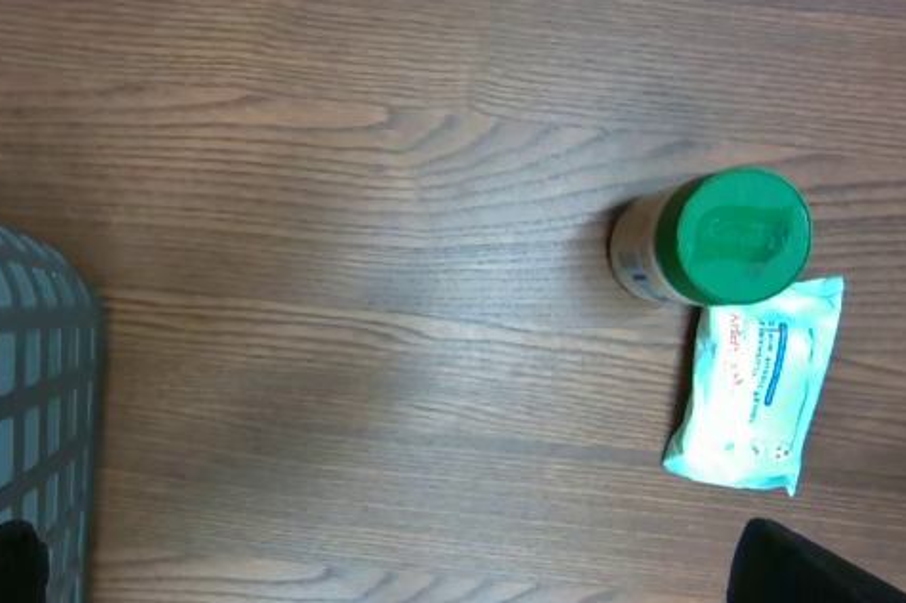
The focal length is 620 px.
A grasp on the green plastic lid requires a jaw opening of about 69 mm.
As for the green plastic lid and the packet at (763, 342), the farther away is the packet.
